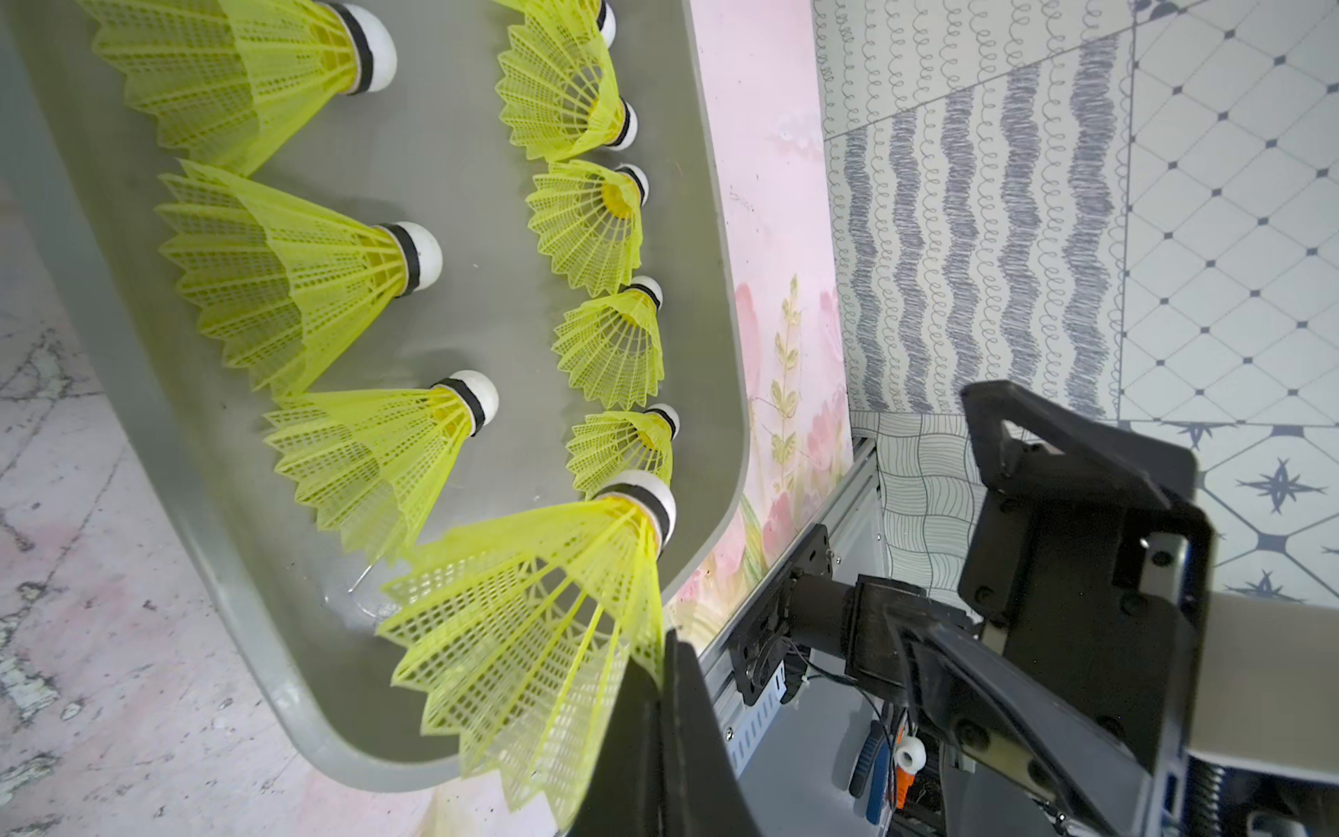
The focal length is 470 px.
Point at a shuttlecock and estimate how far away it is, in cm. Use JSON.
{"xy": [267, 283], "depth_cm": 17.0}
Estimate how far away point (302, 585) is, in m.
0.18
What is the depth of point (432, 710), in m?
0.11
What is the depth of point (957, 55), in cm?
50.3
